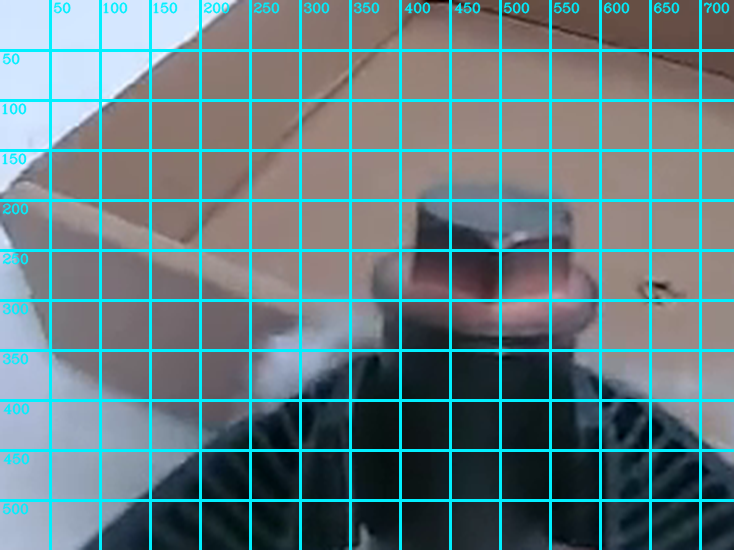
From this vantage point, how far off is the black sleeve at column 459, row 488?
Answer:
11.9 cm, roughly.
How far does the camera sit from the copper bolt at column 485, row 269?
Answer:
The camera is 11.1 cm from the copper bolt at column 485, row 269.
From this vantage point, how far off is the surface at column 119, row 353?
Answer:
I'd estimate 20.2 cm.
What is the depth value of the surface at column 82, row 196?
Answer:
21.6 cm from the camera.
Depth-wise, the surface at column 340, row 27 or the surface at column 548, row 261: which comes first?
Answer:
Should be the surface at column 548, row 261.
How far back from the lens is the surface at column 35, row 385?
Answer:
The depth is 22.9 cm.
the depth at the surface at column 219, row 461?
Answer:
11.2 cm, roughly.
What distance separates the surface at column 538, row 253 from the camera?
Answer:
Looks like 11.2 cm.
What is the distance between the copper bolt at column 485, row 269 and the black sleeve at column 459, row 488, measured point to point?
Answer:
approx 2.3 cm
